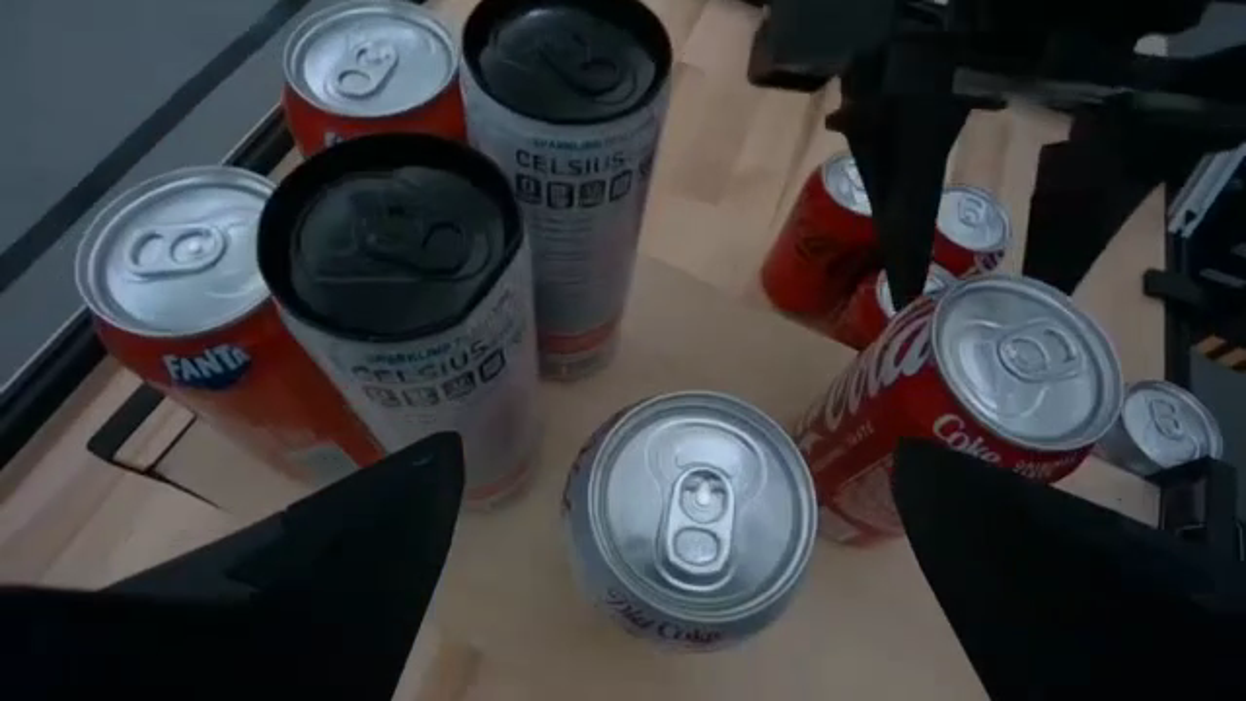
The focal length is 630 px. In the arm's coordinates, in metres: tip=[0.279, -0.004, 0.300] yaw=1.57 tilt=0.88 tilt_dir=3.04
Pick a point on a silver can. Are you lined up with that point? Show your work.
Silver can: at (686, 511)
Spot straight below the gripper: (650, 527)
Error right in the picture ~ 0.008 m
Error up in the picture ~ 0.004 m
Picture right, in the arm's axes = (cos(yaw), sin(yaw)) = (cos(1.57), sin(1.57)) = (0.001, 1.000)
Picture up, in the arm's axes = (-sin(yaw), cos(yaw)) = (-1.000, 0.001)
Move = error right * picture right + error up * picture up = 0.008 * (0.001, 1.000) + 0.004 * (-1.000, 0.001) = (-0.004, 0.008) m
Goal = tip + move = (0.279, -0.004) + (-0.004, 0.008) = (0.275, 0.004) m
Distance to move = sqrt((-0.004)**2 + 0.008**2) = 0.009 m
Lined up (within 0.02 m)? 0.009 < 0.02, so yes
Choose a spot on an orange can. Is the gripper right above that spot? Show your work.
Orange can: at (185, 310)
Spot straight below the gripper: (650, 527)
Error right in the picture ~ -0.117 m
Error up in the picture ~ 0.050 m
Picture right, in the arm's axes = (cos(yaw), sin(yaw)) = (cos(1.57), sin(1.57)) = (0.001, 1.000)
Picture up, in the arm's axes = (-sin(yaw), cos(yaw)) = (-1.000, 0.001)
Move = error right * picture right + error up * picture up = -0.117 * (0.001, 1.000) + 0.050 * (-1.000, 0.001) = (-0.050, -0.117) m
Goal = tip + move = (0.279, -0.004) + (-0.050, -0.117) = (0.229, -0.121) m
Distance to move = sqrt((-0.050)**2 + (-0.117)**2) = 0.127 m
Lined up (within 0.02 m)? 0.127 >= 0.02, so no
